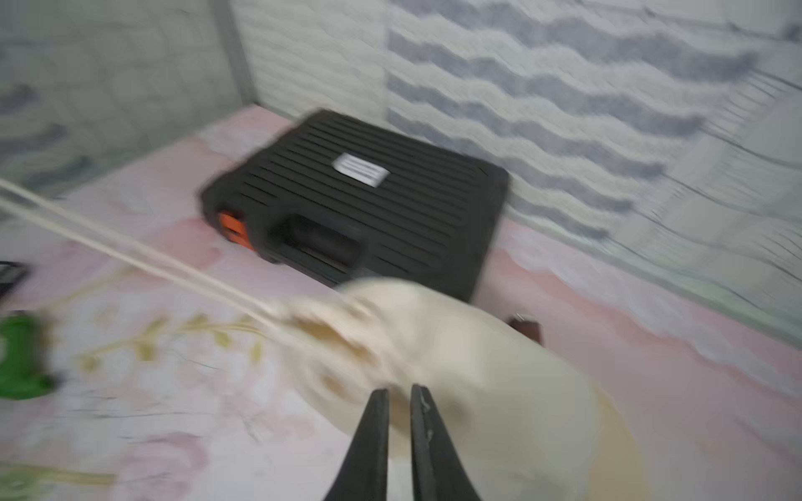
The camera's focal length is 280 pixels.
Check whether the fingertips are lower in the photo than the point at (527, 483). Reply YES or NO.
NO.
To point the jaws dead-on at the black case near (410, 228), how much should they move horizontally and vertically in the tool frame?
Go 13 millimetres right and 45 millimetres down.
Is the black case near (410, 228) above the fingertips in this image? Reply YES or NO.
YES.
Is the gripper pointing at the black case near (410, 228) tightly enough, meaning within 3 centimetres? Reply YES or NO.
NO
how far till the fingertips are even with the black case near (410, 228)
Looks like 245 millimetres.
